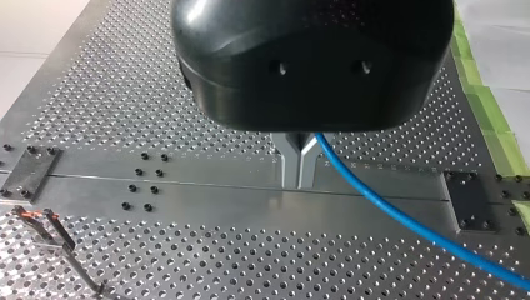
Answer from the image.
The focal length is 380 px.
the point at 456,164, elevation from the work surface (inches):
0
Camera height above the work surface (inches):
17
